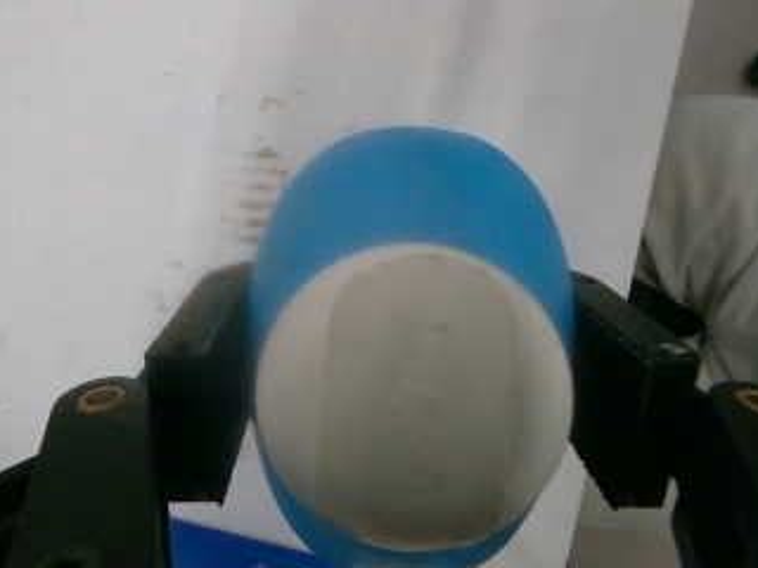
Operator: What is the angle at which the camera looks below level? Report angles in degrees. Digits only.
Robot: 85
